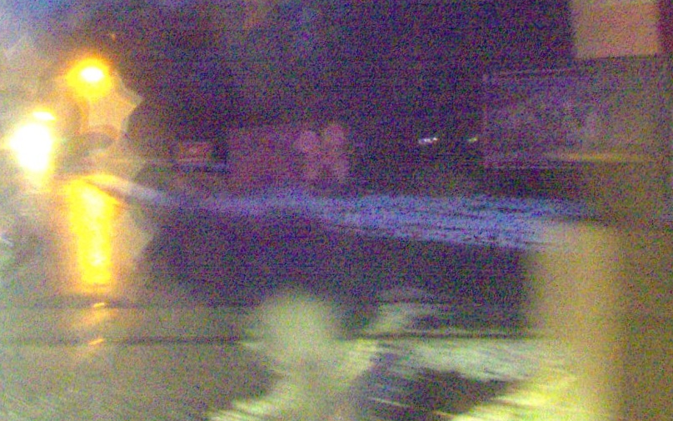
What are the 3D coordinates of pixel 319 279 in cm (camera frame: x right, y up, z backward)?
(-22, -77, -985)

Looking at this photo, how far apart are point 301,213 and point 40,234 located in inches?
223

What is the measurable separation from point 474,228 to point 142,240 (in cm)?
567

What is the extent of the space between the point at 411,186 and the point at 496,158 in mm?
2694

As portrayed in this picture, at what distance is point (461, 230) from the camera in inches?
582

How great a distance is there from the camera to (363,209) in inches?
699

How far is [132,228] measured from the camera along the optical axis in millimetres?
15790

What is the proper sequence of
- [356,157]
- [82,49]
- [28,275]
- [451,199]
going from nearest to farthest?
[28,275] → [451,199] → [356,157] → [82,49]

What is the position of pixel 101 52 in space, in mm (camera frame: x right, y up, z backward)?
(-15432, 10142, -52876)

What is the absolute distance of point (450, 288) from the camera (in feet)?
30.8

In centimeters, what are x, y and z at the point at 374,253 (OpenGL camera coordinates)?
(50, -59, -1251)

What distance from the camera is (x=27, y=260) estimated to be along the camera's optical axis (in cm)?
1110

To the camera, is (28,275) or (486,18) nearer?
(28,275)

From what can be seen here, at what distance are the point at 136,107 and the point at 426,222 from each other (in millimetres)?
36202

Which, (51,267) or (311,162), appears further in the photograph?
(311,162)

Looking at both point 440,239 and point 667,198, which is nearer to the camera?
point 440,239

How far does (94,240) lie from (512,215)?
7997 millimetres

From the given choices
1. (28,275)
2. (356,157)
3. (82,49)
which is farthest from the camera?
(82,49)

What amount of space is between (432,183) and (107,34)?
131 ft

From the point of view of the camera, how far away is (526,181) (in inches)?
753

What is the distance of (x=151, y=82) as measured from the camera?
175 ft

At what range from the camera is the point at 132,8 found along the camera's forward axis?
55301 mm

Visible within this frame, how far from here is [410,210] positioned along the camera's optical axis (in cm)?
1738
